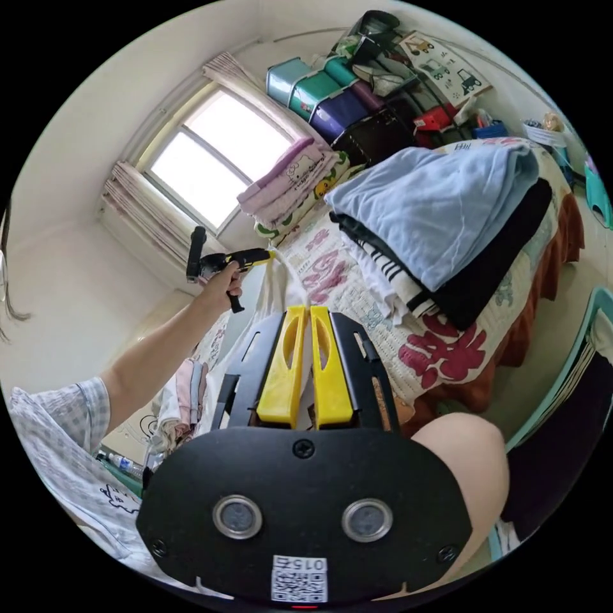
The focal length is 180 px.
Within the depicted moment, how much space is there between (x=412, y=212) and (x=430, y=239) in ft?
0.18

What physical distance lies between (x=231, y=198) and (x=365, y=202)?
98.98 inches

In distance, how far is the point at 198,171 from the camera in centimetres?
179.4

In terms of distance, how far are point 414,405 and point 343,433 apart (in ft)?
1.04

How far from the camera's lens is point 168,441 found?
23.41 inches

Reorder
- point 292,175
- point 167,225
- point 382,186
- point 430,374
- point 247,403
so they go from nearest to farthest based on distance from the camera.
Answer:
point 247,403
point 430,374
point 382,186
point 292,175
point 167,225

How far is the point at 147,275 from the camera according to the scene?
2.06 meters

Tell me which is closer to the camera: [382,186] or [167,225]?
[382,186]

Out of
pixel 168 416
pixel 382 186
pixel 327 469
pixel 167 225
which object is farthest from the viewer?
pixel 167 225

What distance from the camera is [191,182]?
1848 millimetres

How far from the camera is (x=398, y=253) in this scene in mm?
250

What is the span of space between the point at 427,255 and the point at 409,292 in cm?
6.8

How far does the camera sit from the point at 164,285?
7.317ft

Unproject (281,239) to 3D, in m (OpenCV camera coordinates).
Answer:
(-0.201, -0.672, 1.588)

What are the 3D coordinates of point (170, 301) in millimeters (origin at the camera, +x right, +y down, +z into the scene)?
(-1862, -158, 2116)

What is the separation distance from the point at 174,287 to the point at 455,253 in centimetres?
306.2

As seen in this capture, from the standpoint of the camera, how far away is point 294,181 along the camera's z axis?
131.9 centimetres

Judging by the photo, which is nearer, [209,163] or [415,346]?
[415,346]

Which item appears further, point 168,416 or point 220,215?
point 220,215

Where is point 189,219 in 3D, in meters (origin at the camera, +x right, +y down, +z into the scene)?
(-1.498, -1.217, 1.906)

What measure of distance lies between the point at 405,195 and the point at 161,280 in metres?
3.08

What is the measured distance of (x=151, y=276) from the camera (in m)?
2.13

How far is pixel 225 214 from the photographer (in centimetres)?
222.1
